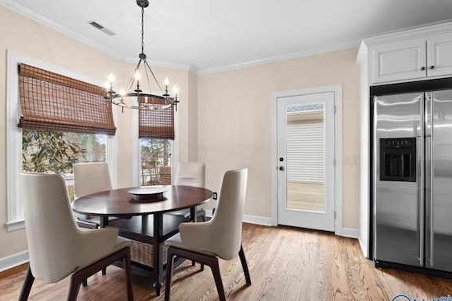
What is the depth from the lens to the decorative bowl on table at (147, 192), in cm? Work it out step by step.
Edge pixels: (128, 191), (167, 190)
Physical size across the view: about 35.4 cm
Size in pixels = sqrt((167 - 128)^2 + (191 - 190)^2) = 39 px
Focal length: about 230 px
Distance = focal length * physical size / size in pixels = 230 * 35.4 / 39 = 208.8 cm
